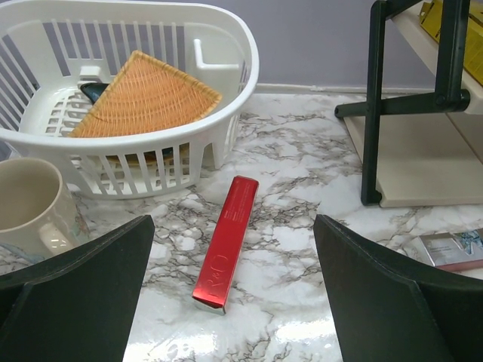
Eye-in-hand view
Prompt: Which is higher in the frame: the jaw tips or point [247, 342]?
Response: The jaw tips are higher in the frame.

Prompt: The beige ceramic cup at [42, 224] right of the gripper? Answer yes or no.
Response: no

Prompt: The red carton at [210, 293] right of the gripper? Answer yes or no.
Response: no

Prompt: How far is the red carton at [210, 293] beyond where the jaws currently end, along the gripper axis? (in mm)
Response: The red carton at [210, 293] is 44 mm ahead.

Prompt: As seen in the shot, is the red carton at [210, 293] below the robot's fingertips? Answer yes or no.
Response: Yes.

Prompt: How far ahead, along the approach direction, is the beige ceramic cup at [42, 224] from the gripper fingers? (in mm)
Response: Approx. 76 mm.

